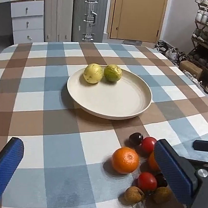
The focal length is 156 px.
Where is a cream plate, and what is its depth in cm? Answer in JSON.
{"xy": [112, 102], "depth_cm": 39.5}
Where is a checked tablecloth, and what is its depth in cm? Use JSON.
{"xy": [52, 117], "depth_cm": 33.9}
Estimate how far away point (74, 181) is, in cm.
22.8
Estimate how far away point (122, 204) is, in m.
0.199
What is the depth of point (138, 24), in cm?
247.6
